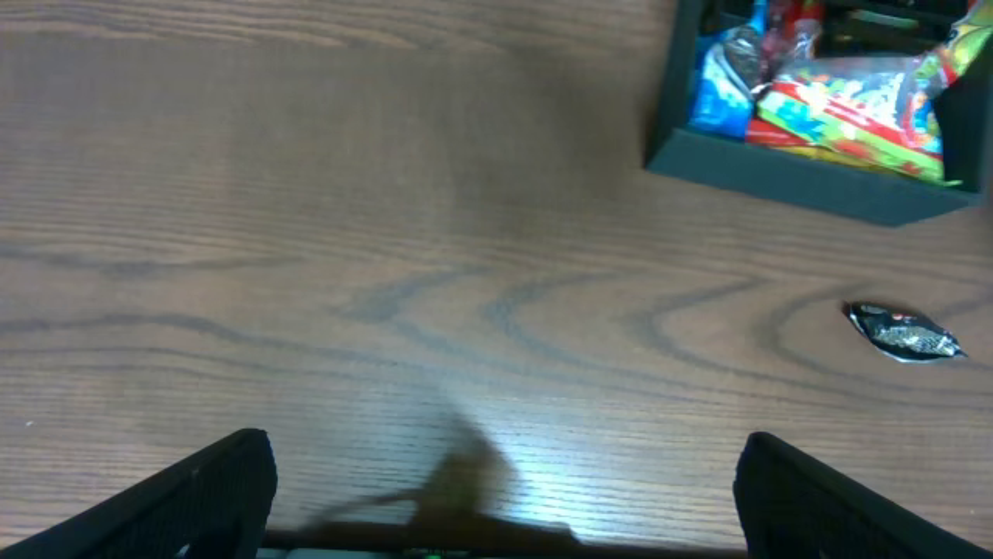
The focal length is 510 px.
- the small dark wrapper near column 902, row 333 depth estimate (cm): 37.0
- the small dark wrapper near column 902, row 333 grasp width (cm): 3.7
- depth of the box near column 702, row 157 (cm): 35.2
